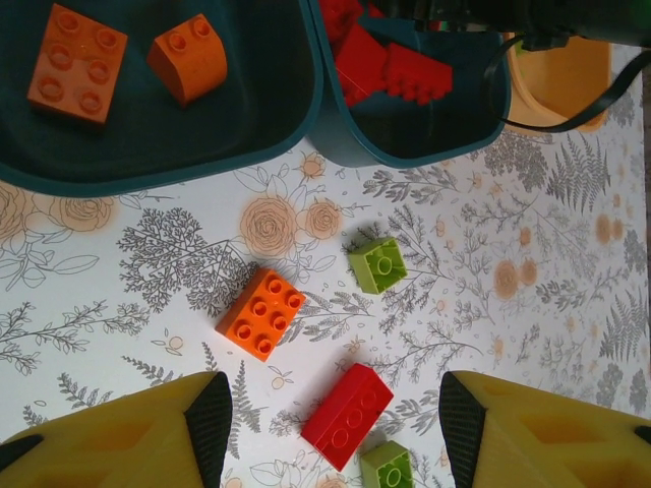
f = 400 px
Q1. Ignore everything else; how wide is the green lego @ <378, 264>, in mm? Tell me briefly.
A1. It's about 37 mm across.

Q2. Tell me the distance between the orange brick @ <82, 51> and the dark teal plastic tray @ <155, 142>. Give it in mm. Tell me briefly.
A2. They're about 53 mm apart.

